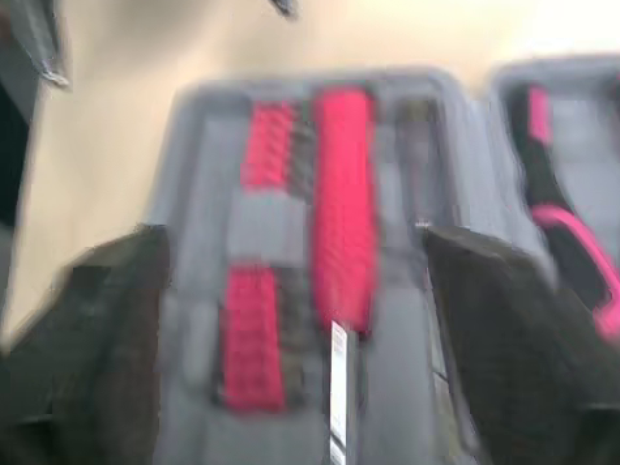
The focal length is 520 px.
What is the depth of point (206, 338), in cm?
17.7
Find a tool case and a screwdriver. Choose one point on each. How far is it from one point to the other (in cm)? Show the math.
Tool case: at (445, 163), depth ≈ 19.0 cm
Screwdriver: at (343, 213), depth ≈ 18.0 cm
Offset in the image plane ≈ 4.3 cm
Depth offset = 19.0 - 18.0 = 1.0 cm
Straight-line distance = √(offset in the image plane² + depth offset²) = √(4.3² + 1.0²) = 4.4 cm
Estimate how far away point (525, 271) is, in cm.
7.5
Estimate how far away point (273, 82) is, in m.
0.230
